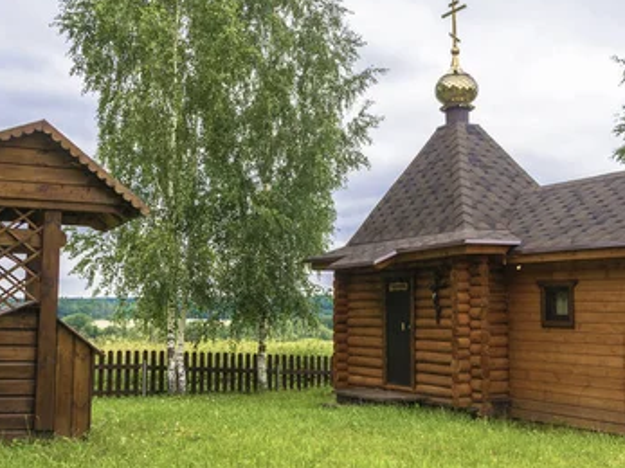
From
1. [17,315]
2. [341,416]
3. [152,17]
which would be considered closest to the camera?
[17,315]

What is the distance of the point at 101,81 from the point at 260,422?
10.1 meters

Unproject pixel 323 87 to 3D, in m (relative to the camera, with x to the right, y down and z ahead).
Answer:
(0.29, -3.86, 20.82)

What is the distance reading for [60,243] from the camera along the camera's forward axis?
10.6 m

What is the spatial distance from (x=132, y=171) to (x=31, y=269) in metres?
8.50

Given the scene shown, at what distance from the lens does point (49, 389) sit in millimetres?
10428

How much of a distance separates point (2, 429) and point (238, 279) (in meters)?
9.59

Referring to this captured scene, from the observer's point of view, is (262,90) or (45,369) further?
(262,90)

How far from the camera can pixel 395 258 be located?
1523 cm

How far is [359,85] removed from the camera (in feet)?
69.4

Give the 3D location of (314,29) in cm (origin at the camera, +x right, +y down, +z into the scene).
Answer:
(5, -539, 2085)

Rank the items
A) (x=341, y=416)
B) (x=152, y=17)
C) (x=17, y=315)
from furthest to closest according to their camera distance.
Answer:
(x=152, y=17), (x=341, y=416), (x=17, y=315)

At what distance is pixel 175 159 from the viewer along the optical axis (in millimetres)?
18936

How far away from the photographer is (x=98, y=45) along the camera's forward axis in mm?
19005

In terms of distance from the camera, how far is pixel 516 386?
14.2m

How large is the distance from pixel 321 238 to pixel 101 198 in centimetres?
1058

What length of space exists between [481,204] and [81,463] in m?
9.28

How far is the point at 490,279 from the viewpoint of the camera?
14419 millimetres

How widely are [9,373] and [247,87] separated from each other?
11.6 metres

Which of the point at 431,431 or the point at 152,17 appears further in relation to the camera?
the point at 152,17

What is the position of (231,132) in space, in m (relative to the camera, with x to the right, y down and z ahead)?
(-2.03, -2.55, 19.91)

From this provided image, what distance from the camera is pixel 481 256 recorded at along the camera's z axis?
46.3 feet
